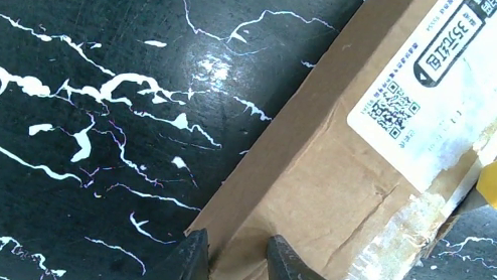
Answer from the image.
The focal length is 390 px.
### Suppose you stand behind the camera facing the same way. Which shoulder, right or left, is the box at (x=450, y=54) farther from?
left

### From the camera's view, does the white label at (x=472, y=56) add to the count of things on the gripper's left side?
no

